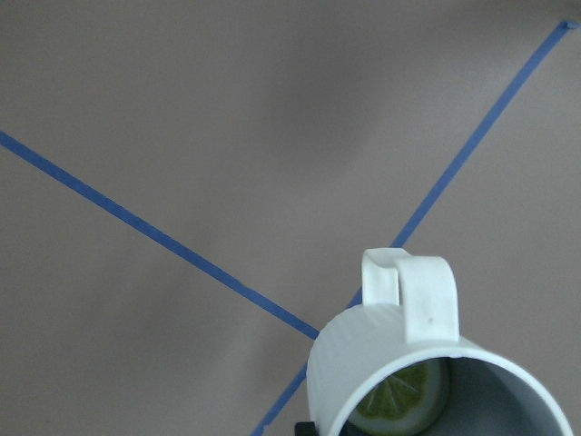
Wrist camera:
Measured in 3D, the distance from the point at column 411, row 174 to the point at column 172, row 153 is 207 mm.
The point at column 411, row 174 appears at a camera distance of 374 mm.
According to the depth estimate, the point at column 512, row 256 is 398 mm from the camera.
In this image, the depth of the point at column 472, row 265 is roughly 396 mm.
